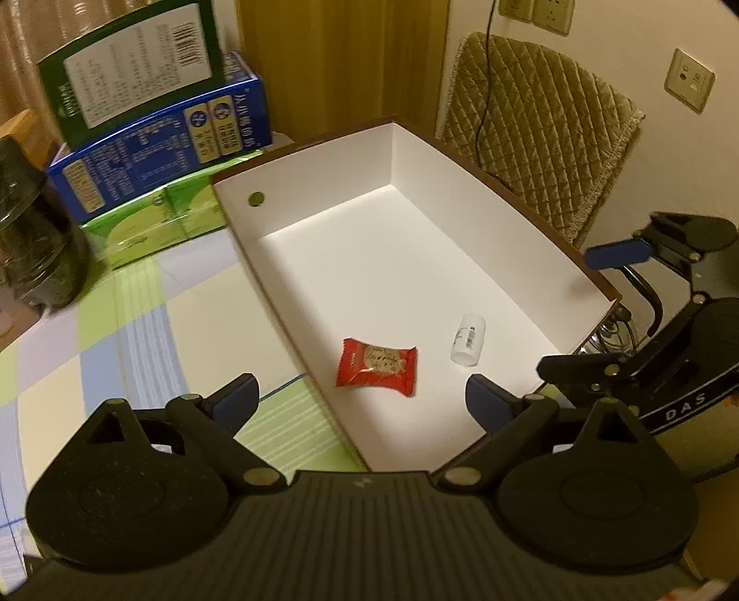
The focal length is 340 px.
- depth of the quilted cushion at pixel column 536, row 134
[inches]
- I'd say 23.0in.
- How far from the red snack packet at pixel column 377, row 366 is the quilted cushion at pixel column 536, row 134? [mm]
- The distance is about 589mm.
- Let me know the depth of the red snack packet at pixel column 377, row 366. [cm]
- Around 30.2cm.
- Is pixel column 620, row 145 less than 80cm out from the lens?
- Yes.
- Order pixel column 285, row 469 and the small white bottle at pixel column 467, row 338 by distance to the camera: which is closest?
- That's pixel column 285, row 469.
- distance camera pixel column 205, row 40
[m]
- Somewhere near 0.260m.
